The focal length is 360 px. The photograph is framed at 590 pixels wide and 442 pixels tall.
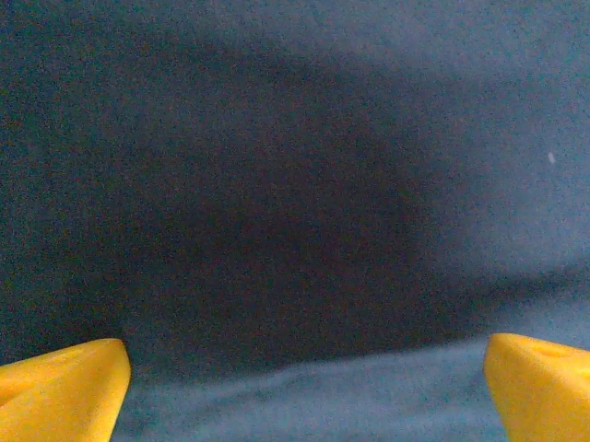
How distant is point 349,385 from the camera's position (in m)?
0.11

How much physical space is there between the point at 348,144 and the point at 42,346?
100 mm

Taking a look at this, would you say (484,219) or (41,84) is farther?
(484,219)

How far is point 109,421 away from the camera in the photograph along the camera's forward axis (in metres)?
0.09

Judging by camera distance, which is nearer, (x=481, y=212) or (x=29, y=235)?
(x=29, y=235)

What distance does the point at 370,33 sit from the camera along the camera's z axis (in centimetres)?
9.9

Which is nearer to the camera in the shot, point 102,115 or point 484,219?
point 102,115

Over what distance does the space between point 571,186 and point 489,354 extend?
0.07 m

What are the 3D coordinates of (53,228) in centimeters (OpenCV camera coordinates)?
(-6.4, 0.2, 9.2)

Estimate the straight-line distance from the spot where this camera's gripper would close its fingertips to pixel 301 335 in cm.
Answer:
1.4

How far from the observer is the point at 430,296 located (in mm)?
113

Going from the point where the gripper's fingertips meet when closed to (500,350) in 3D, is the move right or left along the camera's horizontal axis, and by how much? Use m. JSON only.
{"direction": "right", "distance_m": 0.047}

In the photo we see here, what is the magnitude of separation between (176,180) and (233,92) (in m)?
0.03

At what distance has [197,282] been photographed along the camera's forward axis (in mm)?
100

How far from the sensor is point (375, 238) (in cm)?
10.7

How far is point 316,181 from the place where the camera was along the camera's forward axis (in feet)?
0.34

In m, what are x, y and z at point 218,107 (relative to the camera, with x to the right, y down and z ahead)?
(-0.021, -0.030, 0.095)

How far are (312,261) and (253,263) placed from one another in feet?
0.06

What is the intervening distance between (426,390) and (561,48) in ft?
0.38

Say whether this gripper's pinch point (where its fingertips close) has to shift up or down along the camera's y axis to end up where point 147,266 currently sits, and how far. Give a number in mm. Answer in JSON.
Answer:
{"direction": "up", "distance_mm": 22}

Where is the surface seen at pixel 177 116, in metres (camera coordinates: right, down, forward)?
(-0.032, -0.028, 0.094)

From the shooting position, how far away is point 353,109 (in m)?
0.10

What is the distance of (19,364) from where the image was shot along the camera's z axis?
0.08m

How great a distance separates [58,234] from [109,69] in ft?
0.14

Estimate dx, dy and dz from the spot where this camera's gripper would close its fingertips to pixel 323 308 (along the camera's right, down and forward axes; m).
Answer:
(0.006, -0.008, 0.014)
